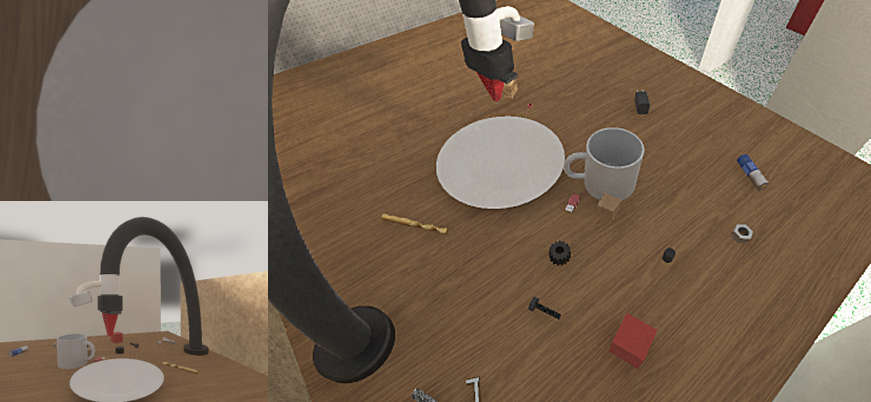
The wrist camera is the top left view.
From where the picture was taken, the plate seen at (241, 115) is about 7.7 inches away.
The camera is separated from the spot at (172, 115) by 8.0 inches.
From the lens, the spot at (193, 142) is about 8.1 inches away.
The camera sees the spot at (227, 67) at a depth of 7.4 inches.
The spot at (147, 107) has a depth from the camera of 8.0 inches.
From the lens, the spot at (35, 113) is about 8.7 inches away.
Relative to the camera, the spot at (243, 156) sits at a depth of 8.0 inches.
